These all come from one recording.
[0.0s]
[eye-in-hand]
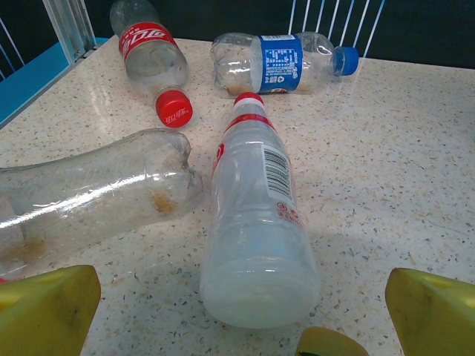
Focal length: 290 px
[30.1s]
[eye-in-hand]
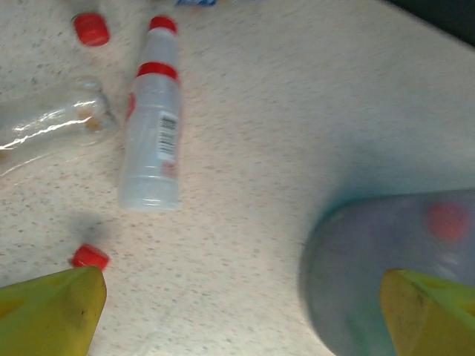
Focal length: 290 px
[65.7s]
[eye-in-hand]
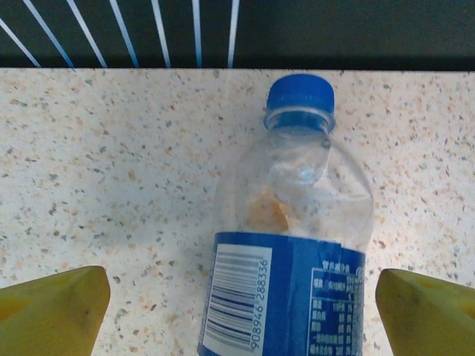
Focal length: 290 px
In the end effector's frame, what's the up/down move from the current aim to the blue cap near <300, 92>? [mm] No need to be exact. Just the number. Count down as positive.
-49
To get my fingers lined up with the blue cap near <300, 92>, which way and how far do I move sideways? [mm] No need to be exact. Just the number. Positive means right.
+25
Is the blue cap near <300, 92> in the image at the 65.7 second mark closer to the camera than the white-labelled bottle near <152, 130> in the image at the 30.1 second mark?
Yes.
